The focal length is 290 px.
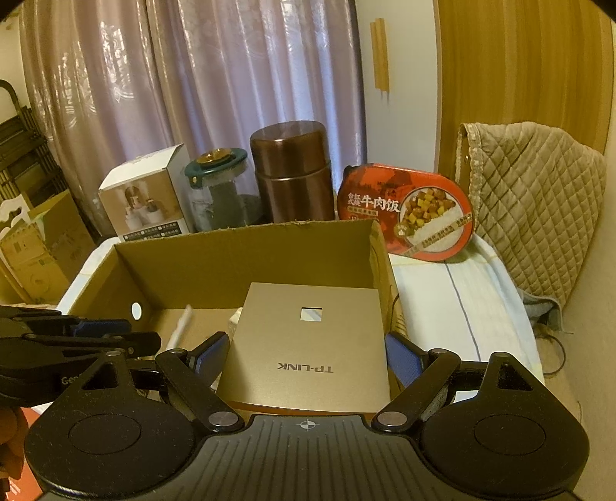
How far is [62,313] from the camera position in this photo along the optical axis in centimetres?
40.4

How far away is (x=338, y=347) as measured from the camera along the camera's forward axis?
0.133m

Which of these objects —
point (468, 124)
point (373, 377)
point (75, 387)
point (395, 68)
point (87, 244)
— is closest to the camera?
point (75, 387)

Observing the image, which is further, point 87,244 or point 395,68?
point 87,244

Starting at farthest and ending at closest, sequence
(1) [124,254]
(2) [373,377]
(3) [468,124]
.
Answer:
(3) [468,124]
(1) [124,254]
(2) [373,377]

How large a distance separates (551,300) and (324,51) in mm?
1184

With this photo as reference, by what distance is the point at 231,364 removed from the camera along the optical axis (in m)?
0.125

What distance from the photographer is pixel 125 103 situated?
40.36 inches

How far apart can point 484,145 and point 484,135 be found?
1.6 cm

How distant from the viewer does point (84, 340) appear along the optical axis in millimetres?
124

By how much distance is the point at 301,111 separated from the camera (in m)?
1.090

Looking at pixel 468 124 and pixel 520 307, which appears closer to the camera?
pixel 520 307

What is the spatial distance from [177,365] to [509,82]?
0.575m

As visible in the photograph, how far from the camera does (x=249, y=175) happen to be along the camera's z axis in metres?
0.412

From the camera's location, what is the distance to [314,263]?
0.320 meters

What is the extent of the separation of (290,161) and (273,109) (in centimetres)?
92.8

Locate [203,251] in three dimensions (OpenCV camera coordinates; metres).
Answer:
(-0.120, -0.017, 0.315)

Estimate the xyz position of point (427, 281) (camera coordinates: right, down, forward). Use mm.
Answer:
(165, 21, 376)

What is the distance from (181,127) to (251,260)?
1094 millimetres

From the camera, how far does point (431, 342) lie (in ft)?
1.004

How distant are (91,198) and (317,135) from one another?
1677 mm

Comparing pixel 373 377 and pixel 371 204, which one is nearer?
pixel 373 377

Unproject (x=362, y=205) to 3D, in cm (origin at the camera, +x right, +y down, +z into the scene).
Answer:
(8.1, -9.1, 41.7)
